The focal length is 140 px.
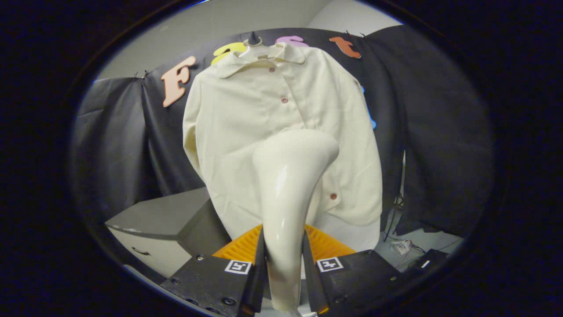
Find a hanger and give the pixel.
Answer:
[255,46]

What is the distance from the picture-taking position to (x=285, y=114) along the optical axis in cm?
26.8

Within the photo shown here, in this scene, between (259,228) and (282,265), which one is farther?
(259,228)

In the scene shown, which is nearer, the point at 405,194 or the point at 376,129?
the point at 376,129

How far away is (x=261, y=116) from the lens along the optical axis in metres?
0.265

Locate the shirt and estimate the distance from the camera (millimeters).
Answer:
(264, 132), 267 millimeters

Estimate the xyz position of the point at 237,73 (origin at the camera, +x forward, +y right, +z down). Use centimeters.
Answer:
(25.1, -10.7, -23.4)

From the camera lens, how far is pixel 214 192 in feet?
0.868

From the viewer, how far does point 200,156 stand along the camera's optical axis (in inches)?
10.34

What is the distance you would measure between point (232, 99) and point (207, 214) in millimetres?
279

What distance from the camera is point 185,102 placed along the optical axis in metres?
0.530

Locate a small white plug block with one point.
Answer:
(401, 247)

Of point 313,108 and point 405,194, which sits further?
point 405,194

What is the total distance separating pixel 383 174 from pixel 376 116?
38.4 cm

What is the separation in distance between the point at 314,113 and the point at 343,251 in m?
0.273

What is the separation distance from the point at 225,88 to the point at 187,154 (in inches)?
7.33

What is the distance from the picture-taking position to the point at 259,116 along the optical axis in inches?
10.43

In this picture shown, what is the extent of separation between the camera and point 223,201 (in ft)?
0.869

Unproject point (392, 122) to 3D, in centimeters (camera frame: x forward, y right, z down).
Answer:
(62.7, 62.1, -27.8)

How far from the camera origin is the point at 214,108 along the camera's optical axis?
0.256m
